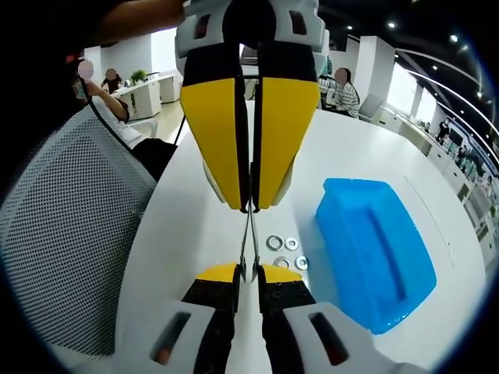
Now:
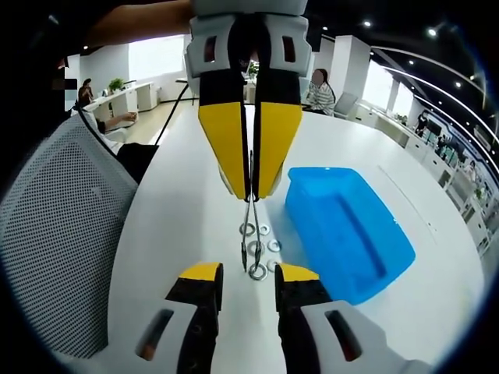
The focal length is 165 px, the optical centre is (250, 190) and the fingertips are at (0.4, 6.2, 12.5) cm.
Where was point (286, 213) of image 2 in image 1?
[317, 228]
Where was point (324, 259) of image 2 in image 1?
[352, 280]
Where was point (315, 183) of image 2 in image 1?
[349, 196]
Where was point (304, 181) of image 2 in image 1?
[339, 193]
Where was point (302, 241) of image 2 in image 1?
[331, 260]
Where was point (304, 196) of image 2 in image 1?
[336, 209]
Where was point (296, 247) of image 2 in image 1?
[325, 266]
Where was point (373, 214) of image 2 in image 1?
[402, 234]
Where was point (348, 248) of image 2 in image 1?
[374, 269]
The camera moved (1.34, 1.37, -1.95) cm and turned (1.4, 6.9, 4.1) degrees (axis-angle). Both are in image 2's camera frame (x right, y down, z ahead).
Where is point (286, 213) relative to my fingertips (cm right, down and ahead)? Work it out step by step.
In image 1: (317, 228)
Lens distortion: small
Without the rotation = (317, 228) rotated by (-1.4, -6.9, -4.1) degrees = (298, 227)
Shift in y = 227 - 213 = 14 px
Pixels from centre = 227 - 190 = 37 px
Depth = (focal length * move down - pixels from centre * move ahead) / shift = (165 * 1.37 - 37 * (-1.95)) / 14 = (226.05 - (-72.15)) / 14 = 298.2 / 14 = 21.3 cm
Right of the camera = (x - centre x) * depth / focal length = (286 - 250) * 21.3 / 165 = 4.6 cm
Down from the camera = (y - centre y) * depth / focal length = (213 - 190) * 21.3 / 165 = 3.0 cm
Offset = (right, down, depth) - fingertips = (4.6, 3.0, 21.3) - (0.4, 6.2, 12.5) = (4.2, -3.2, 8.8) cm
Between the fingers? no
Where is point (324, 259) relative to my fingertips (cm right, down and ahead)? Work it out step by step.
In image 1: (352, 280)
Lens distortion: too large to triangulate
Estimated depth: about 13.2 cm
Right of the camera: about 6.8 cm
Down from the camera: about 6.3 cm
Offset = (right, down, depth) - fingertips = (6.8, 6.3, 13.2) - (0.4, 6.2, 12.5) = (6.4, 0.1, 0.7) cm
Between the fingers? no
